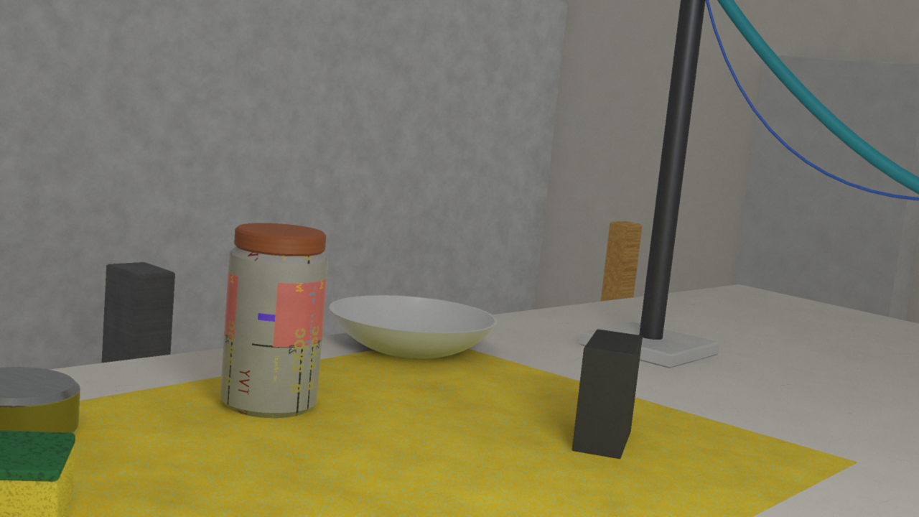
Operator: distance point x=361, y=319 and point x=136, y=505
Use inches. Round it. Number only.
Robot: 20
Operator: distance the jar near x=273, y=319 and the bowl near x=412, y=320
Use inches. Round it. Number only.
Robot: 14
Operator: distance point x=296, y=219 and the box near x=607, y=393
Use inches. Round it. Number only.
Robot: 115
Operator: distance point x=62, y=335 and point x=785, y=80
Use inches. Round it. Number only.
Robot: 101
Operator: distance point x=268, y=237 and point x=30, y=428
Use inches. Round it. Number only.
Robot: 8
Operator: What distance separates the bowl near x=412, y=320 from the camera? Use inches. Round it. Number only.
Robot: 47
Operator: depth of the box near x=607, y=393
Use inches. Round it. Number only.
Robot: 34
